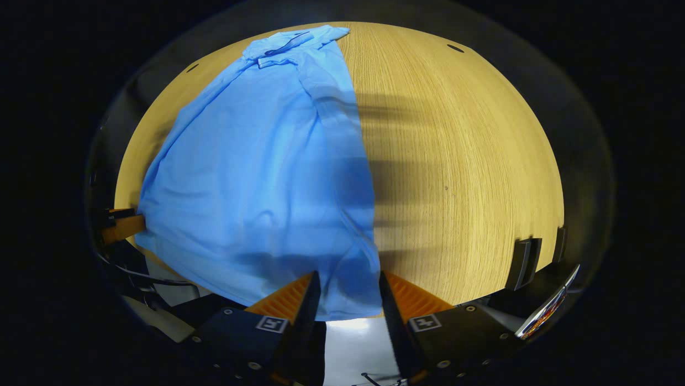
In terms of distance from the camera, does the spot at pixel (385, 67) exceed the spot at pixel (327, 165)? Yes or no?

yes

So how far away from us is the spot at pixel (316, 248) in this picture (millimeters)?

135 millimetres

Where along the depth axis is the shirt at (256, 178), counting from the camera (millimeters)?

145 millimetres

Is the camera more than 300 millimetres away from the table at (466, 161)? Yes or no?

no

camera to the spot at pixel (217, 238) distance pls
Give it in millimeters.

135 millimetres

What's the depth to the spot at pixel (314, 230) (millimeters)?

137 millimetres

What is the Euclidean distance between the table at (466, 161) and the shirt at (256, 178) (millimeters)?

207 millimetres

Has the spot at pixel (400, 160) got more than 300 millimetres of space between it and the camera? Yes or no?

no

